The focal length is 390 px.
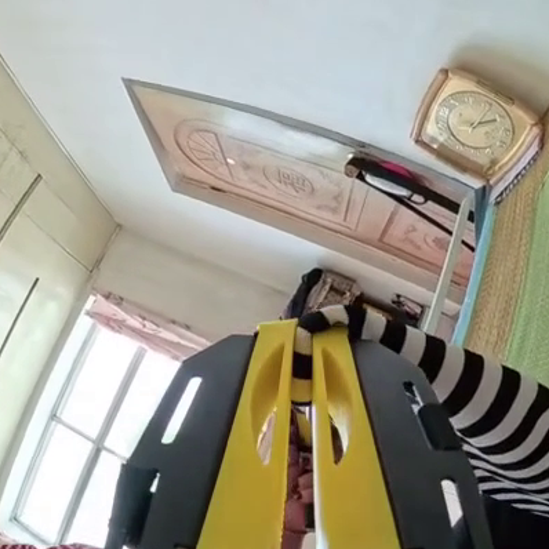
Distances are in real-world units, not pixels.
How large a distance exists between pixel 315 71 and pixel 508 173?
3.144 feet

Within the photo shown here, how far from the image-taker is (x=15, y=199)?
2.985 metres

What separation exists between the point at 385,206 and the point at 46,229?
313.3cm

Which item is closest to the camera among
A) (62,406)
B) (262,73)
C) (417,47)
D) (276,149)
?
(417,47)

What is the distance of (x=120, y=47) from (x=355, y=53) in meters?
1.340

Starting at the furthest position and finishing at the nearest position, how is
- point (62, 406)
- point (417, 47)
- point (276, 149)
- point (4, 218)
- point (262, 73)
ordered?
point (62, 406)
point (4, 218)
point (276, 149)
point (262, 73)
point (417, 47)

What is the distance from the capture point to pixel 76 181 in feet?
11.906

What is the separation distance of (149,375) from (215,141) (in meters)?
2.865

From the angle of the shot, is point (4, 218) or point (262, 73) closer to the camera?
point (262, 73)

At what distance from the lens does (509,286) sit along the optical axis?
112.4cm

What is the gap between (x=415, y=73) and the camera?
1.433 meters

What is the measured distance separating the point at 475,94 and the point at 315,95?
77.6 centimetres

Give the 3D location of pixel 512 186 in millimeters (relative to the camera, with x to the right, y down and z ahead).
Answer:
(962, -388, 1395)

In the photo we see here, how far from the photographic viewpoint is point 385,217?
8.172ft

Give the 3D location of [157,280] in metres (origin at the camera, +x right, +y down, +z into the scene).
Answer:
(-1.337, 0.051, 4.338)

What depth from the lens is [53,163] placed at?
3251 millimetres

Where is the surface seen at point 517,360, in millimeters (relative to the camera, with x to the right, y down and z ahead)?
(640, 209, 873)

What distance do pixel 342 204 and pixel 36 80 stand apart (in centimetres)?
245.7

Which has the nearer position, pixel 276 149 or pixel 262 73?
pixel 262 73

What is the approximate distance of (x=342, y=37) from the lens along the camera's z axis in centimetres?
144.5

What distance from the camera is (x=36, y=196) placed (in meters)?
3.202

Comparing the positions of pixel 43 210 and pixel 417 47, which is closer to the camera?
pixel 417 47

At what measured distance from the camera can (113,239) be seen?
14.866ft
